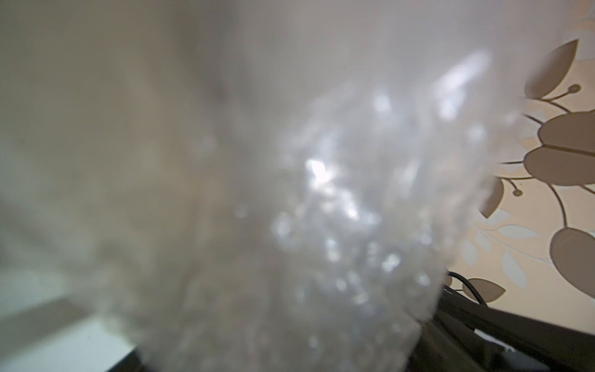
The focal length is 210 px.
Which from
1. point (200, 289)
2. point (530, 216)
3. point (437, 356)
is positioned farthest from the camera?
point (530, 216)

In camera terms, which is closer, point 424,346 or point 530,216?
point 424,346

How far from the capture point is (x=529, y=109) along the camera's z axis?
0.475 metres

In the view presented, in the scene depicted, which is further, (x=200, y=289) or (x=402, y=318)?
(x=200, y=289)

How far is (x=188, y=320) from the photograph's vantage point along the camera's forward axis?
7.6 cm

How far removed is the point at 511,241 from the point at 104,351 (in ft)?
2.543

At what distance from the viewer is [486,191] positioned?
1.630 feet

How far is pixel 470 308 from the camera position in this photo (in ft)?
0.395

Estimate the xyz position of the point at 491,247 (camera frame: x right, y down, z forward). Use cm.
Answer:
(52.8, 16.0, 55.9)

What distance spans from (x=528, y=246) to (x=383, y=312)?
679 mm

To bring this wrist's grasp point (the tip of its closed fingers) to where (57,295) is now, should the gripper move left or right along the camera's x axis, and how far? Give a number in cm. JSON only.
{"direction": "left", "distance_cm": 9.1}

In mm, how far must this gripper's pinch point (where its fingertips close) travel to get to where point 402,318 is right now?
43

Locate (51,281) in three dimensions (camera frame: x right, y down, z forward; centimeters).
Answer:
(-9.1, 3.4, 7.7)

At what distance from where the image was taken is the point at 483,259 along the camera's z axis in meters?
0.574

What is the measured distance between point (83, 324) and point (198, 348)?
0.156 ft

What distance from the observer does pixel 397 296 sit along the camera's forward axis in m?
0.152

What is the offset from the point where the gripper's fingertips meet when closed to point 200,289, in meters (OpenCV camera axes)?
(-0.048, -0.002, 0.008)

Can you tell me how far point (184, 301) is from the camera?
0.331 ft

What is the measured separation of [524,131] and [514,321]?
23.34 inches

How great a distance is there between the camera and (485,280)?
1.884ft

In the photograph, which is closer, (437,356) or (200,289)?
(437,356)

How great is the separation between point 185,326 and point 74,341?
53 mm

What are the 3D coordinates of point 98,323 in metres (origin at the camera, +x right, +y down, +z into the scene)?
(-0.085, 0.056, 0.089)

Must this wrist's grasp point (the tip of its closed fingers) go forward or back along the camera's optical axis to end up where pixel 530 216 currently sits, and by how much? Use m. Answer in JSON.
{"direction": "forward", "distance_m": 0.405}

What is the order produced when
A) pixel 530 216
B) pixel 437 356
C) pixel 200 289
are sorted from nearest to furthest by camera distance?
pixel 437 356, pixel 200 289, pixel 530 216

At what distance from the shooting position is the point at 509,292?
543mm

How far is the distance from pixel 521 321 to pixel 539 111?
0.600 m
